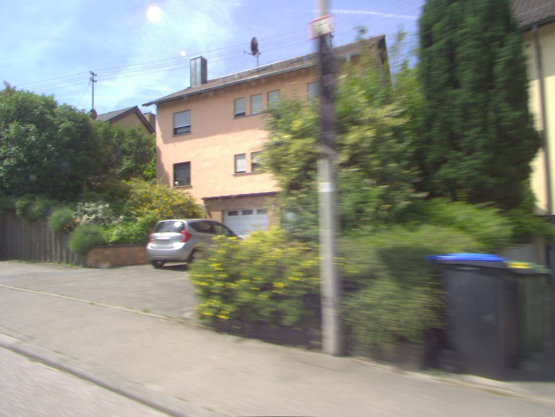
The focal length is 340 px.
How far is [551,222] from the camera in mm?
10761

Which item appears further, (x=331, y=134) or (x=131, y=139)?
(x=131, y=139)

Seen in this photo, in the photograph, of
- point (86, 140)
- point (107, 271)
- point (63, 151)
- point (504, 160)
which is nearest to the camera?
point (504, 160)

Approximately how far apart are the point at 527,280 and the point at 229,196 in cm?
1491

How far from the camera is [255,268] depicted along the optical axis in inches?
171

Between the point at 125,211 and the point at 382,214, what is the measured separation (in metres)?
10.5

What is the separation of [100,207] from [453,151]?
10.9m

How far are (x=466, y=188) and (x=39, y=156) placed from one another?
12948 millimetres

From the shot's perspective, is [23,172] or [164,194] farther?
[164,194]

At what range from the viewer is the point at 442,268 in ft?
10.8

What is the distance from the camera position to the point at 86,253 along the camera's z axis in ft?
34.2

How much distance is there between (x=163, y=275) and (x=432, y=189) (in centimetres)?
679

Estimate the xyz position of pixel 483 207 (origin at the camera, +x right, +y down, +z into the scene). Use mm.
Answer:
(3655, -22, 6058)

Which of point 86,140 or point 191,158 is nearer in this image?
point 86,140

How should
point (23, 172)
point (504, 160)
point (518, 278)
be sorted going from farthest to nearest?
point (23, 172) → point (504, 160) → point (518, 278)

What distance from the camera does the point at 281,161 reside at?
625 centimetres

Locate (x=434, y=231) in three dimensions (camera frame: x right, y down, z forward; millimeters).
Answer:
(2274, 328, 4949)

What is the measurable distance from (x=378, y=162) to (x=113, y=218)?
9957 millimetres

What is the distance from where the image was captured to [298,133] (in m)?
6.26

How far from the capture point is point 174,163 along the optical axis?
1913cm

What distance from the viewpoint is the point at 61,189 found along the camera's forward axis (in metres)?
12.9

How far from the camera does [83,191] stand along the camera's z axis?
12456 millimetres

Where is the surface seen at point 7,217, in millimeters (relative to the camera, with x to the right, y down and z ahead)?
(-9786, 325, 12286)
